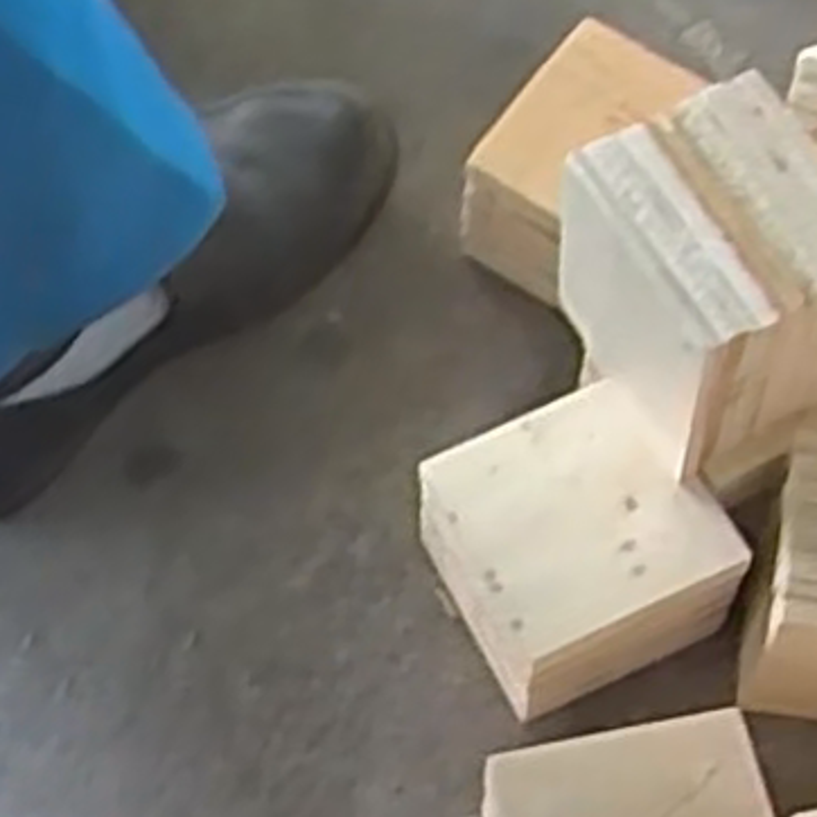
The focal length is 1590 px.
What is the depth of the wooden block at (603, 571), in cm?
65.3
